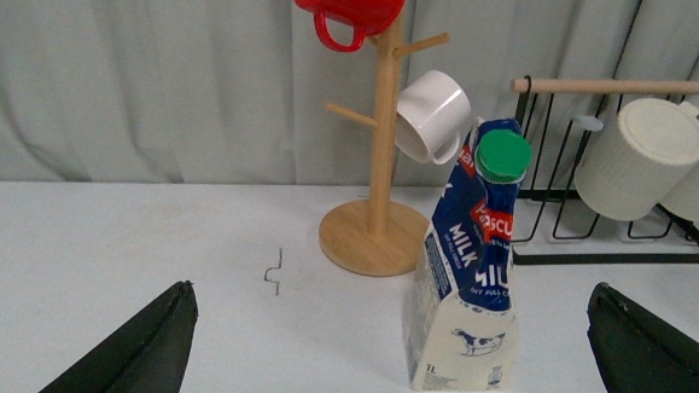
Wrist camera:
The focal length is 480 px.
Do you need to move left to be aligned with the milk? Answer yes or no. Answer: no
The milk — how far ahead of the fingertips along the approach axis? I need it in centimeters. Just the number. Answer: 15.8
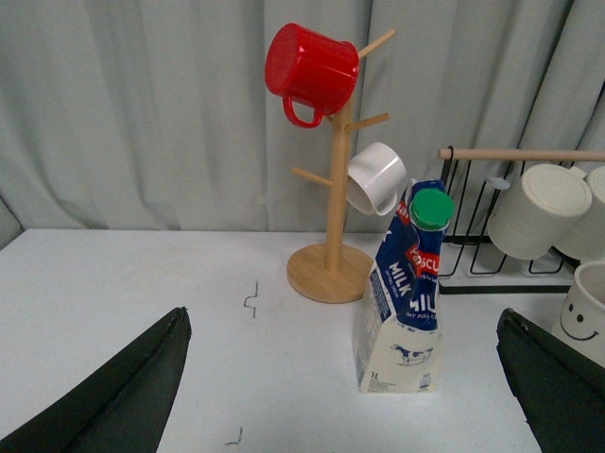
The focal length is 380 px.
Do you need to move left to be aligned with the milk? Answer yes or no. Answer: no
The milk — how far ahead of the fingertips along the approach axis? I need it in centimeters. Just the number. Answer: 16.0
